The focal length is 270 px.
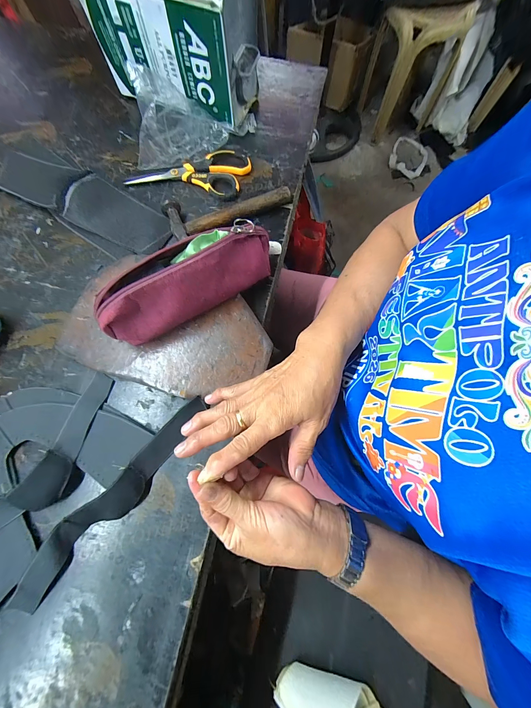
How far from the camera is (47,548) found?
28.8 centimetres

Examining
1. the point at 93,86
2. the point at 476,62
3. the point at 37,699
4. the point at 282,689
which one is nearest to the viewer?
the point at 37,699

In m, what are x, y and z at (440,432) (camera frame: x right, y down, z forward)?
(0.116, 0.051, 0.178)

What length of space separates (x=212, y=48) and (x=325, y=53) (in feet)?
3.668

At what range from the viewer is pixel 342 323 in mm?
272

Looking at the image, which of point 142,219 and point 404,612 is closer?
point 404,612

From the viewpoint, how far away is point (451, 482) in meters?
0.170

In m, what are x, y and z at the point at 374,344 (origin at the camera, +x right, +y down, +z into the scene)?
(0.109, -0.011, 0.266)

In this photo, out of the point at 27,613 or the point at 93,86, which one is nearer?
the point at 27,613

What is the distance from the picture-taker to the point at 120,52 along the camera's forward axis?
1.357 feet

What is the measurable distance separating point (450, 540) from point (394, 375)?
11.2cm

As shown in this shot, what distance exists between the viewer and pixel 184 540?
305mm

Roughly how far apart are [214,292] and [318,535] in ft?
0.887

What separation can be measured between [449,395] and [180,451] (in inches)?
8.73

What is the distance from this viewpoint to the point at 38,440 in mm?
328

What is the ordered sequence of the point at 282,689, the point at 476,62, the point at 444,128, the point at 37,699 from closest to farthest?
the point at 37,699, the point at 282,689, the point at 476,62, the point at 444,128

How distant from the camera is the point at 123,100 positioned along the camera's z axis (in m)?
0.479

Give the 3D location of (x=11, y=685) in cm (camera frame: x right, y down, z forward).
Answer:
(-25.1, 32.8, 27.8)

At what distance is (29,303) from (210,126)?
0.388 meters

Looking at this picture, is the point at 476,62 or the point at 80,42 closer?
the point at 80,42

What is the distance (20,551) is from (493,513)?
17.06 inches

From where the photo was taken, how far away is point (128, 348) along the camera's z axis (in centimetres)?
34.5

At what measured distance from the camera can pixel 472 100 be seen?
1.116 m
